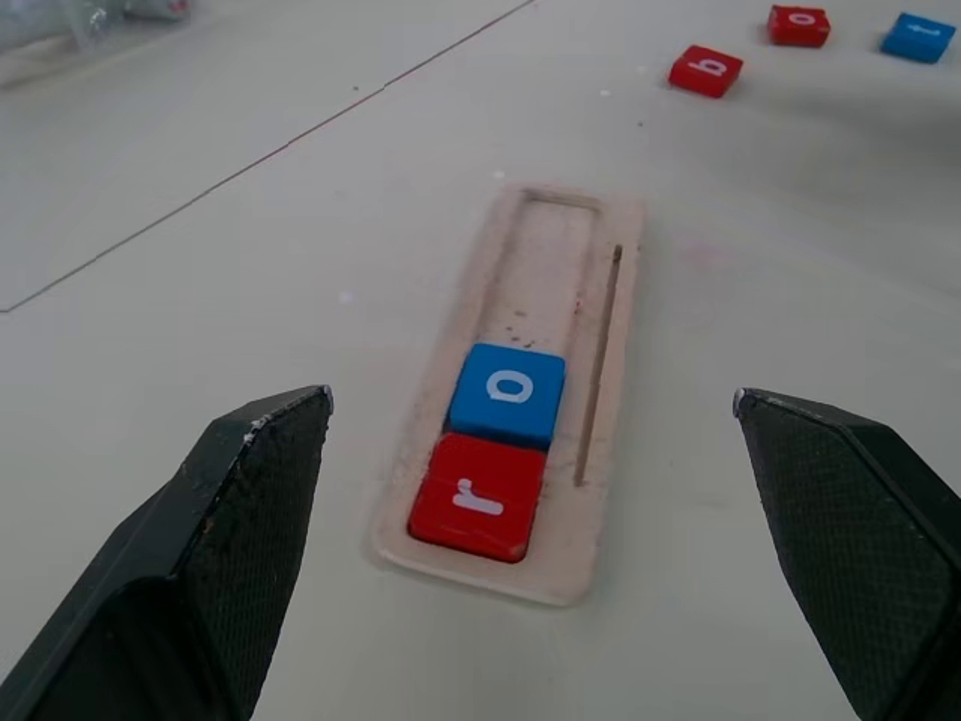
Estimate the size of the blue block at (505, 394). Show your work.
Real size ≈ 3.0 cm
Opposite edges: (459, 385), (559, 405)
Size in the image = √((559 - 459)² + (405 - 385)²) = 102 px
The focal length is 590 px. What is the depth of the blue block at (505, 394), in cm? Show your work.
Depth = focal length × real size / size in the image = 590 × 3.0 / 102 = 17.4 cm
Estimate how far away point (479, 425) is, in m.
0.167
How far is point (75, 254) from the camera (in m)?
0.210
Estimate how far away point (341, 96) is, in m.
0.278
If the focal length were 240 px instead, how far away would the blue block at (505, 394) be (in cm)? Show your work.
Depth = focal length × real size / size in the image = 240 × 3.0 / 102 = 7.1 cm
